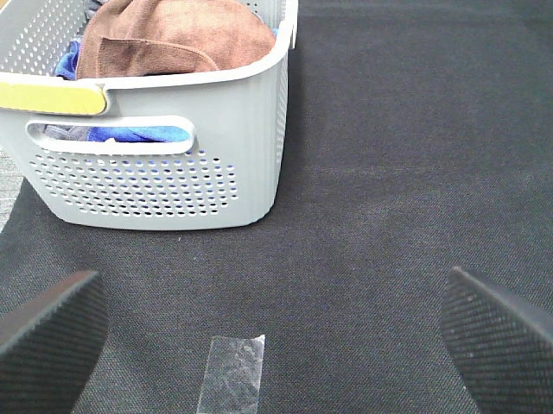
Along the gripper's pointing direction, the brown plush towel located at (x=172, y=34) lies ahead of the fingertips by 38.7 cm.
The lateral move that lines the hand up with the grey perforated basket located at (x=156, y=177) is 9.2 cm left.
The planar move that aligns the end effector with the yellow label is 13.5 cm left and 3.3 cm up.
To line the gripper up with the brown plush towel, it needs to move 10.4 cm left.
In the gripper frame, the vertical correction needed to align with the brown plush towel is 6.4 cm up.
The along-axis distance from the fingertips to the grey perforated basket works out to 22.6 cm.
